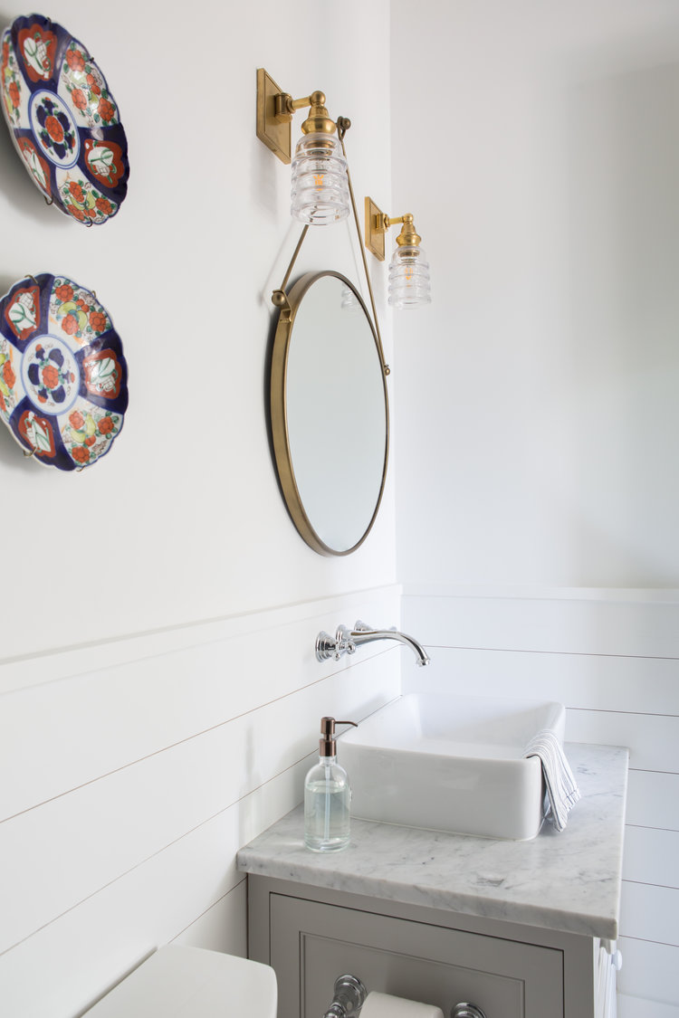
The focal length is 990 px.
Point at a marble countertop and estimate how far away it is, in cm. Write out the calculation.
Pixel: (479, 865)
Edges: (240, 869), (619, 853)
Size in the image = sqrt((619 - 240)^2 + (869 - 853)^2) = 379 px
Physical size: about 50.6 cm
Depth = focal length * physical size / size in the image = 990 * 50.6 / 379 = 132.2 cm
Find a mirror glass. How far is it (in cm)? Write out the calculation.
Pixel: (329, 413)
Edges: (321, 271), (336, 553)
Size in the image = sqrt((336 - 321)^2 + (553 - 271)^2) = 282 px
Physical size: about 48.0 cm
Depth = focal length * physical size / size in the image = 990 * 48.0 / 282 = 168.5 cm
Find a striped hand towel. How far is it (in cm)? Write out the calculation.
Pixel: (555, 776)
Edges: (542, 729), (565, 825)
Size in the image = sqrt((565 - 542)^2 + (825 - 729)^2) = 99 px
Physical size: about 14.7 cm
Depth = focal length * physical size / size in the image = 990 * 14.7 / 99 = 147.0 cm
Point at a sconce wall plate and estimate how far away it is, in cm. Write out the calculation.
Pixel: (271, 118)
Edges: (260, 67), (283, 162)
Size in the image = sqrt((283 - 260)^2 + (162 - 67)^2) = 98 px
Physical size: about 14.9 cm
Depth = focal length * physical size / size in the image = 990 * 14.9 / 98 = 150.5 cm
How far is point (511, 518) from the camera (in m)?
2.032
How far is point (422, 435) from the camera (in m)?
2.112
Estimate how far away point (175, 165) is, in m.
1.279
